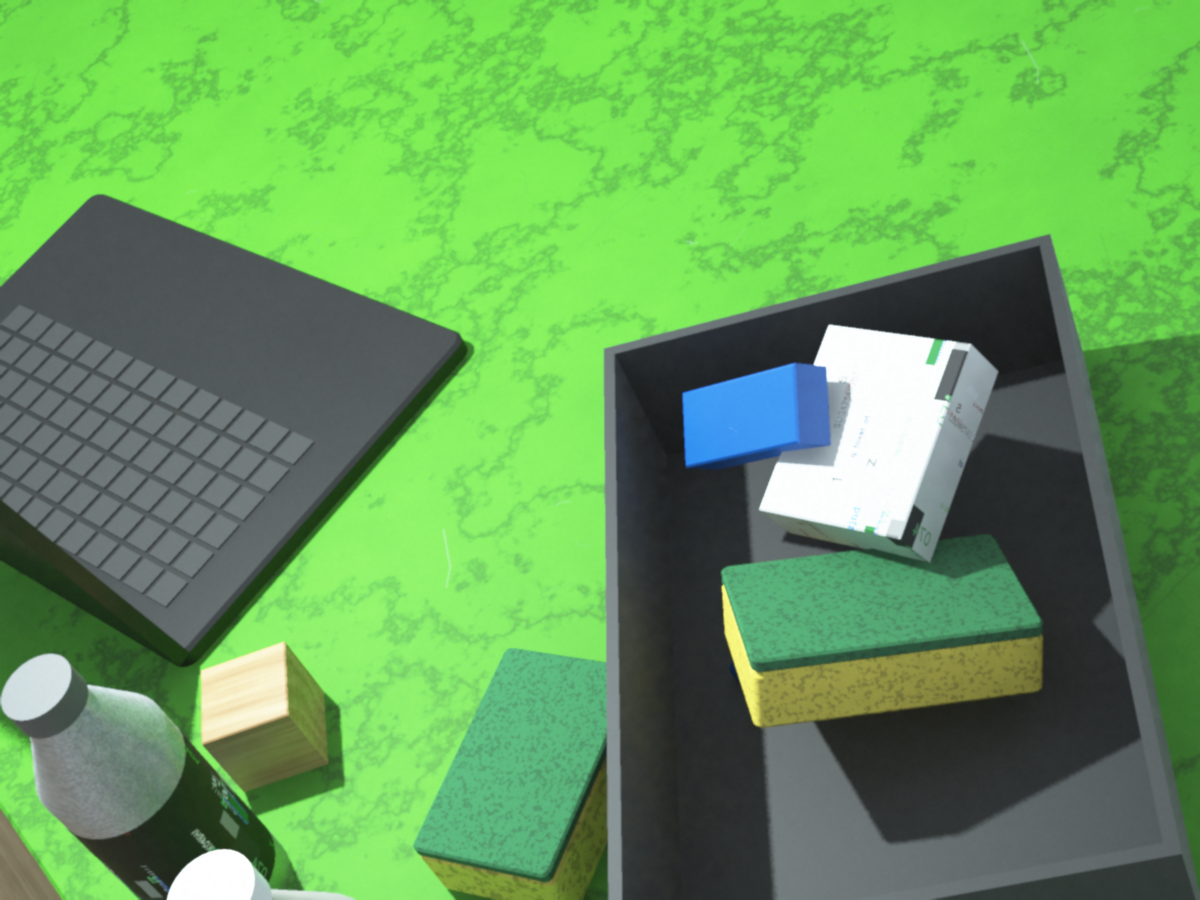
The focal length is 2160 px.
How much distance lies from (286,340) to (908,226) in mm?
332

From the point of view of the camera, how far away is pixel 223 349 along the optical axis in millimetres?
1156

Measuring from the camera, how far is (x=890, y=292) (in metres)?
0.929

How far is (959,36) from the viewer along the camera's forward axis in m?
1.129

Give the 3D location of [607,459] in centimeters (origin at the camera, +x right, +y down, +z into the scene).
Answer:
(0.3, 0.4, 91.6)

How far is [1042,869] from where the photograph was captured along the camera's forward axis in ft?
2.378

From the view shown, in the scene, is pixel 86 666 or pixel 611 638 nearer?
pixel 611 638

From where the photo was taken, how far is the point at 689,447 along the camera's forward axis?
92.5cm

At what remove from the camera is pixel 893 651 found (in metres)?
0.812

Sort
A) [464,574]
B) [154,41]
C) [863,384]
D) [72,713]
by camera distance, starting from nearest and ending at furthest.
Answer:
[72,713]
[863,384]
[464,574]
[154,41]

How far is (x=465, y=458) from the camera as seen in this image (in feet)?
3.464

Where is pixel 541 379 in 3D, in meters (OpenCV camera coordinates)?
(-0.029, -0.035, 1.073)

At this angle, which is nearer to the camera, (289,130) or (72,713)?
(72,713)

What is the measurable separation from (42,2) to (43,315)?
1.146 ft

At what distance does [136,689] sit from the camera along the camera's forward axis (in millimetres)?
1033

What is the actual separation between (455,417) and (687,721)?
0.241 metres

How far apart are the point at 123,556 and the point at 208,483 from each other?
0.056 m
